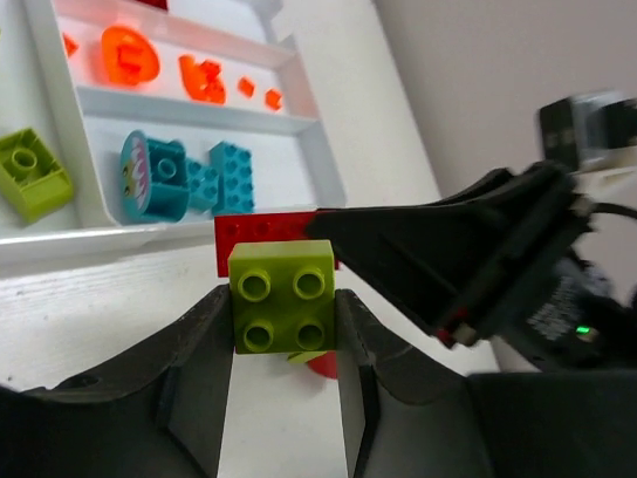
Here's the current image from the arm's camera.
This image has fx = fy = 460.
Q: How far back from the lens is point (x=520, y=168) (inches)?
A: 27.9 inches.
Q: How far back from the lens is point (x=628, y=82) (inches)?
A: 24.2 inches.
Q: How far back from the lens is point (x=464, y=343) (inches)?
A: 8.6 inches.
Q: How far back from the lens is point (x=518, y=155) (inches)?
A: 28.0 inches.
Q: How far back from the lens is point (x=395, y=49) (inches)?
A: 32.6 inches.
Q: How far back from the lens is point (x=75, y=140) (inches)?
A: 11.4 inches.
